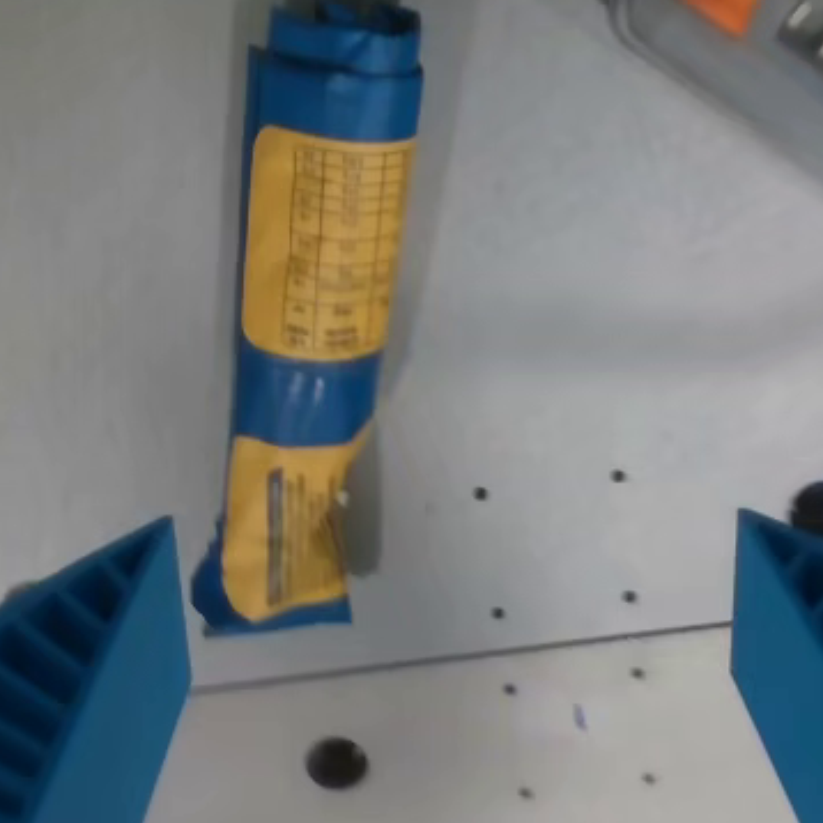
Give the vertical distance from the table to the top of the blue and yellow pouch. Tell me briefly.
The top of the blue and yellow pouch is 3.3 centimeters above the table.

